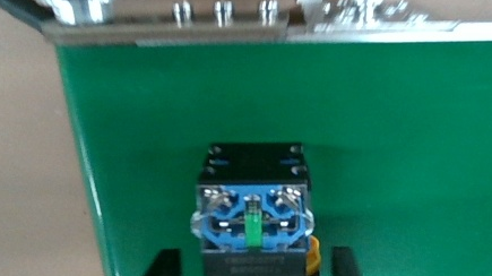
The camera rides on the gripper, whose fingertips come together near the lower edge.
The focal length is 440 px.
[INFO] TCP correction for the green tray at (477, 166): 0.080m to the right and 0.040m up
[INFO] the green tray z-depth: 0.157m
